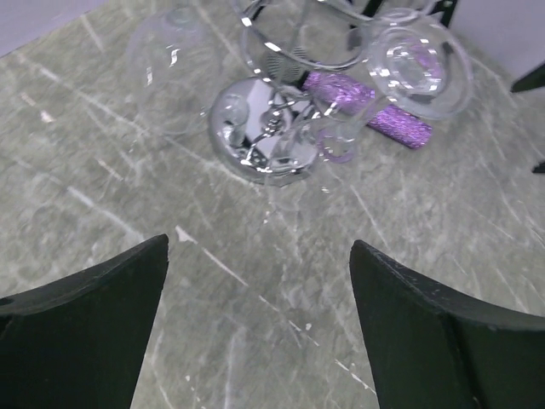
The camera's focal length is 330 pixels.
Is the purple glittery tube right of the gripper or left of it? right
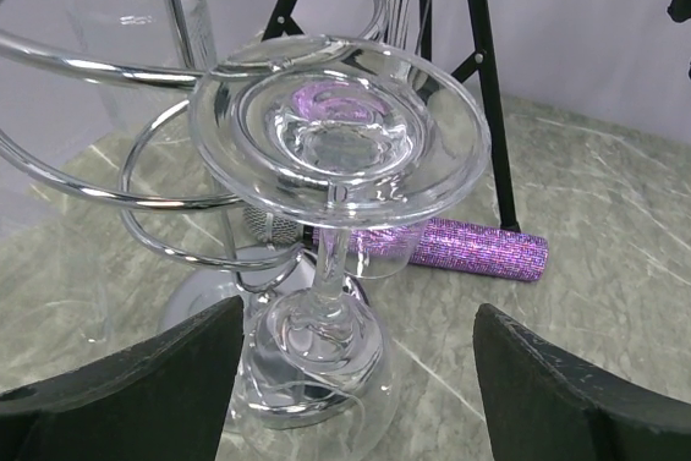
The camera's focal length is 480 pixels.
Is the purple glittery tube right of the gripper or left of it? right
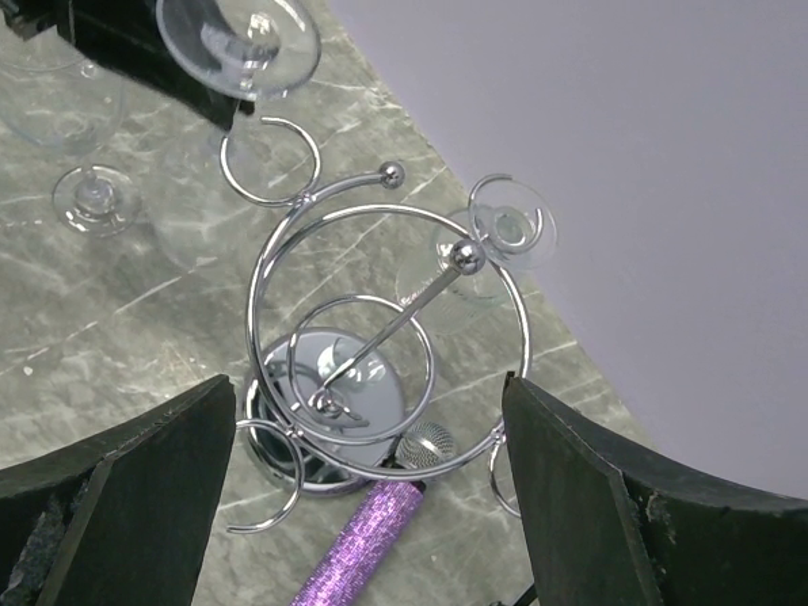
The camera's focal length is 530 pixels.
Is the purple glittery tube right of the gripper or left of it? left
